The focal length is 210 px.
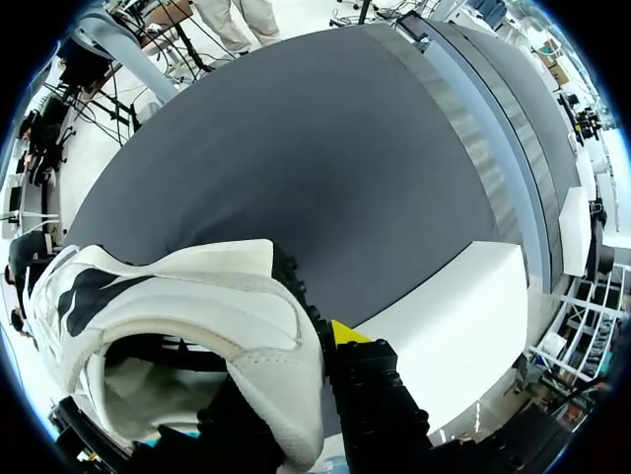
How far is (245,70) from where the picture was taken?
0.345 metres

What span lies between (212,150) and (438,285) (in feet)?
1.661

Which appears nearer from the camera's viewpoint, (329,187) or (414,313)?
(414,313)

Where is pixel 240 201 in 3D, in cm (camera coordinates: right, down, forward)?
(-13.4, -7.3, 35.9)

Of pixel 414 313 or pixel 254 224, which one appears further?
pixel 254 224

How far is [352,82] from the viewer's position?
1.171ft

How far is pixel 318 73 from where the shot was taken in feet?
1.161

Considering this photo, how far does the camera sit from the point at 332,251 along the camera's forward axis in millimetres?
369

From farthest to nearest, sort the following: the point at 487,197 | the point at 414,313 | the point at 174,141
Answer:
the point at 487,197 > the point at 174,141 > the point at 414,313

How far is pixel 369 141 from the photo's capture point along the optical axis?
1.193ft

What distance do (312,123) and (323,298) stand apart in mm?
333

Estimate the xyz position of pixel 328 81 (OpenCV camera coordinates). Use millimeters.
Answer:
(33, -350, 355)

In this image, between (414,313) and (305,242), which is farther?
(305,242)

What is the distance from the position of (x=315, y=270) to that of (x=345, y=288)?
0.067m

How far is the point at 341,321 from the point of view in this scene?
0.375m

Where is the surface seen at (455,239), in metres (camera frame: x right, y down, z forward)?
(0.306, -0.005, 0.377)

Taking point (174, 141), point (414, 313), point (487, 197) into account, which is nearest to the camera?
point (414, 313)

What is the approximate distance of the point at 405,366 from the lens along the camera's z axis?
23.7 centimetres

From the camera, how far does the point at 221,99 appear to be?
0.347 m

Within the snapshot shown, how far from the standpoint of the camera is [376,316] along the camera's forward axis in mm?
370

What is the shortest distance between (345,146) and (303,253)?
8.47 inches

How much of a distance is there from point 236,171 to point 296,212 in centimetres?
14.1

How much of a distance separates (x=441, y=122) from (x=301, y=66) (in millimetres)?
352
